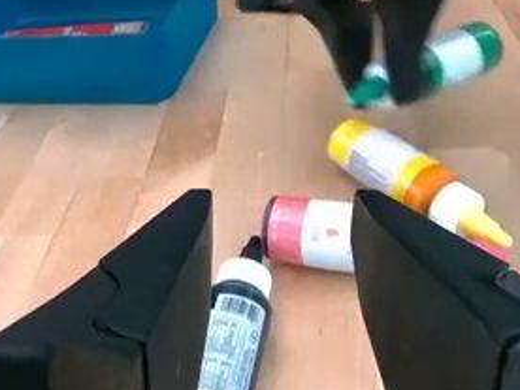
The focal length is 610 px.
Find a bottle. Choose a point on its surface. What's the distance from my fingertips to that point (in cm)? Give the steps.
Where the fingertips would meet: at (281, 218), depth: about 11.0 cm
Bottle: at (375, 155), depth: about 36.3 cm
Forward = object depth - fingertip depth = 36.3 - 11.0 = 25.3 cm
Right of the fingertips: about 8.0 cm
Down from the fingertips: about 0.7 cm
Distance = sqrt(forward^2 + right^2 + down^2) = sqrt(25.3^2 + 8.0^2 + 0.7^2) = 26.5 cm
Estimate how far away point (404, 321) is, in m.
0.082
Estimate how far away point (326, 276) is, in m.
0.324
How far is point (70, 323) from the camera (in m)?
0.061
